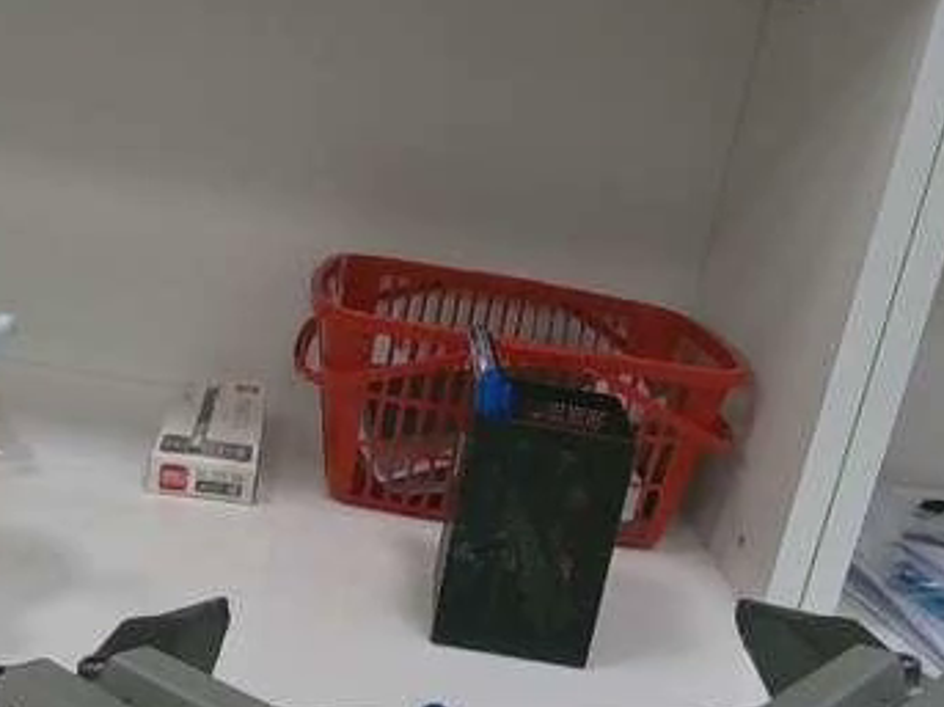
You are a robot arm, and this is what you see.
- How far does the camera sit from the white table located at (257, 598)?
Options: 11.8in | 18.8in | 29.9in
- 18.8in
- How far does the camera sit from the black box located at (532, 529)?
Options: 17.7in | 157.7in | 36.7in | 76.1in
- 17.7in
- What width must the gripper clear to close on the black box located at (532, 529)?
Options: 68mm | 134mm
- 68mm
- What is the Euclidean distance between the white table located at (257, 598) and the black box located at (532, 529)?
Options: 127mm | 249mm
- 127mm
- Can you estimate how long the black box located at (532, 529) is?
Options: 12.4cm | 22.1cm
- 12.4cm
